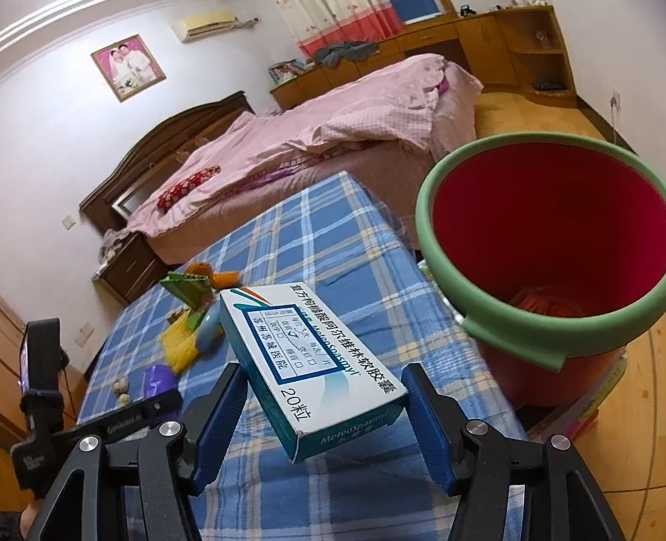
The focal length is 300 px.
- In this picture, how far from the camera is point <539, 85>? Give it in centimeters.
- Maybe 162.3 centimeters.
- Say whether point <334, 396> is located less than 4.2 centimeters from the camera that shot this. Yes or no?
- no
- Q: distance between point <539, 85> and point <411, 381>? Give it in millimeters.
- Around 2710 millimeters, point to point.
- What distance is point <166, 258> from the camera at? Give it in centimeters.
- About 176.7 centimeters from the camera.
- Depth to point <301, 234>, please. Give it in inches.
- I'd say 14.4 inches.
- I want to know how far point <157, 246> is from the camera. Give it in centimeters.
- Approximately 170.3 centimeters.
